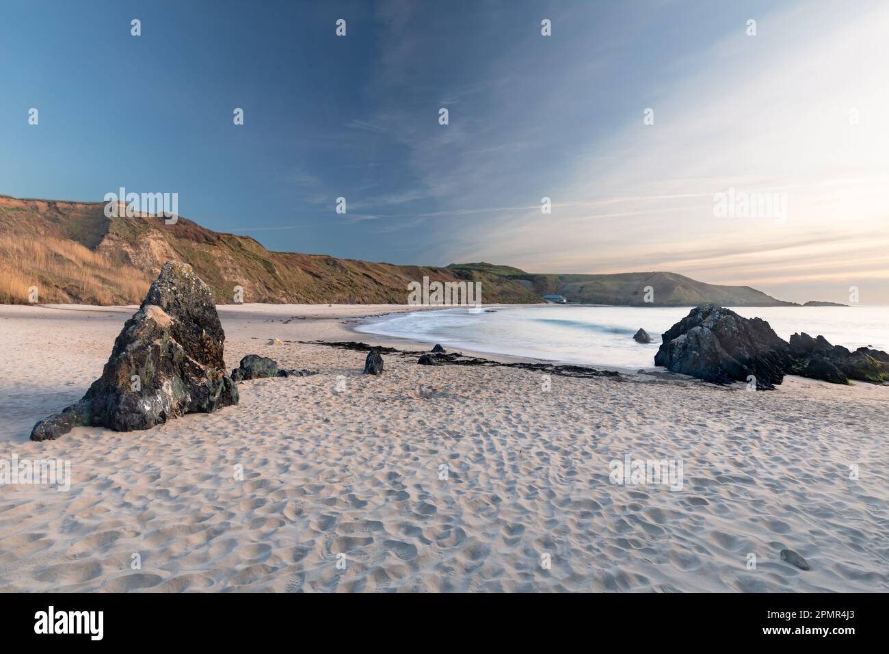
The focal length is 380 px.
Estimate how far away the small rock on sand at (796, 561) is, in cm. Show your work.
Edge pixels: (780, 552), (810, 568)
Real size ≈ 35.1 cm
Size in the image = √((810 − 780)² + (568 − 552)²) = 34 px
Depth = focal length × real size / size in the image = 380 × 35.1 / 34 = 392.3 cm
